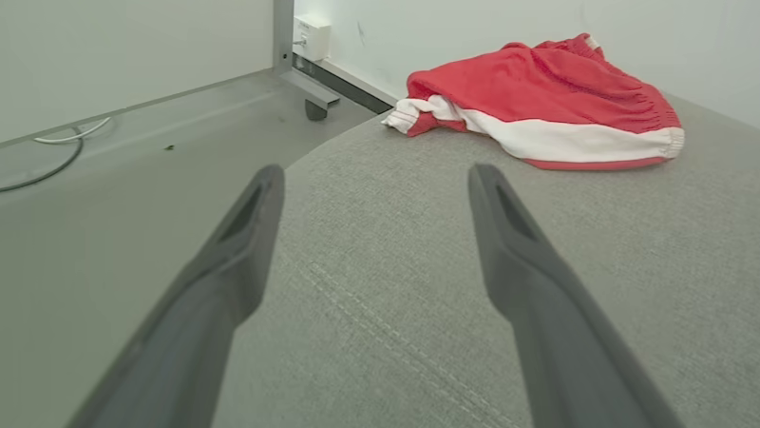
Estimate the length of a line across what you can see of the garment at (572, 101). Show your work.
True size ≈ 21.5 cm
Edge pixels: (404, 98), (670, 103)
Size in pixels = √((670 − 404)² + (103 − 98)²) = 266 px
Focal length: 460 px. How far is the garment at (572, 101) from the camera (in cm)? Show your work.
Distance from the camera = focal length × true size ÷ size in pixels = 460 × 21.5 ÷ 266 = 37.2 cm
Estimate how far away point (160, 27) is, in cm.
79.9
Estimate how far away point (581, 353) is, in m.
0.065
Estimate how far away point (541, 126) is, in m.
0.361
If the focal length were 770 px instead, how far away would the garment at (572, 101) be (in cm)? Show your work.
Distance from the camera = focal length × true size ÷ size in pixels = 770 × 21.5 ÷ 266 = 62.2 cm
